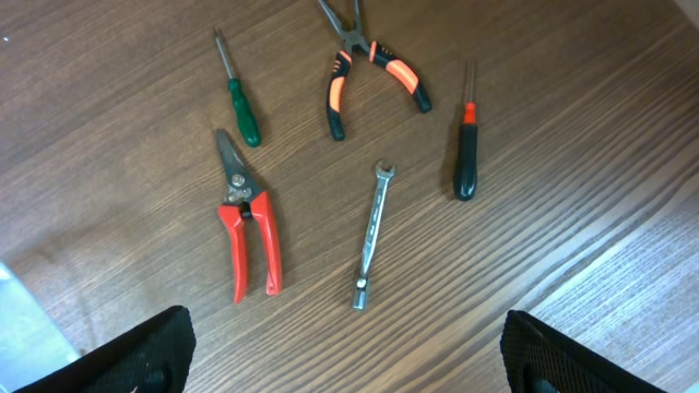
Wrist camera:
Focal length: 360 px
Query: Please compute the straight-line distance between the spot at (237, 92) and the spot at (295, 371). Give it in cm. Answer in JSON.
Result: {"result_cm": 28.1}
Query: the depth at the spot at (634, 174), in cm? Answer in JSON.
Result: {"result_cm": 36.3}
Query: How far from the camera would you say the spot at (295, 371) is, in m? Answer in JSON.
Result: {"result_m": 0.339}
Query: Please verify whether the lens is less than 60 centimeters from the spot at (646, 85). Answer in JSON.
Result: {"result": true}
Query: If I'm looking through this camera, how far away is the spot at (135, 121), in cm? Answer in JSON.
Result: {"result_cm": 36.6}
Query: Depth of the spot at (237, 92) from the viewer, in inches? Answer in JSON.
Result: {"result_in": 14.1}
